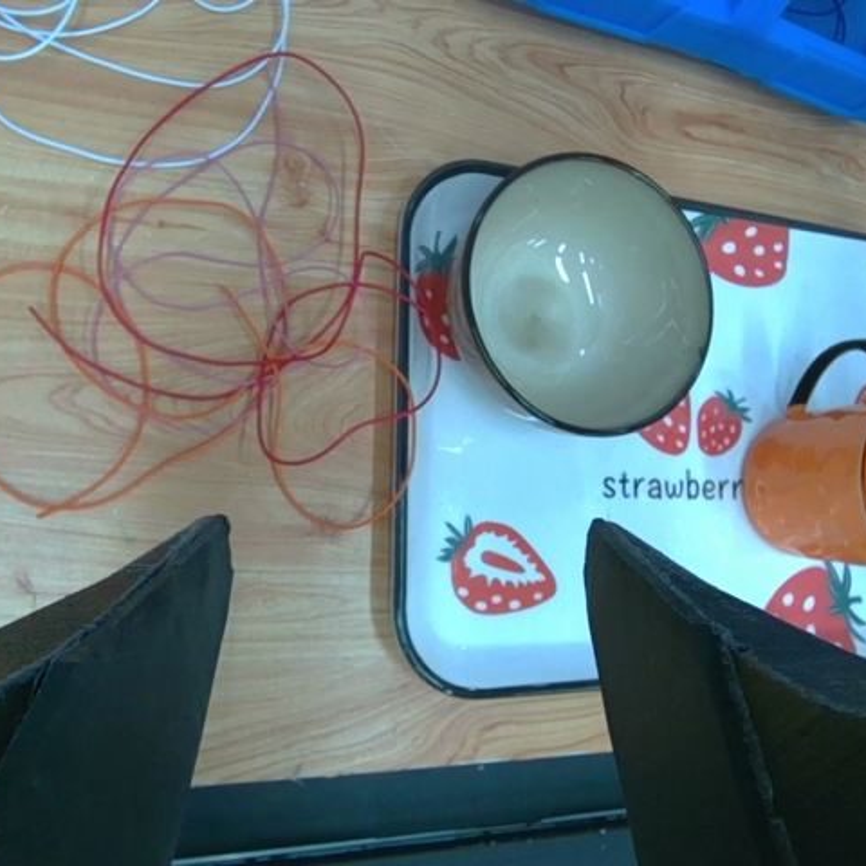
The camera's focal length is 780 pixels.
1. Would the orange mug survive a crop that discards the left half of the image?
Yes
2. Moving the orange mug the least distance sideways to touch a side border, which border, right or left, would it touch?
Right
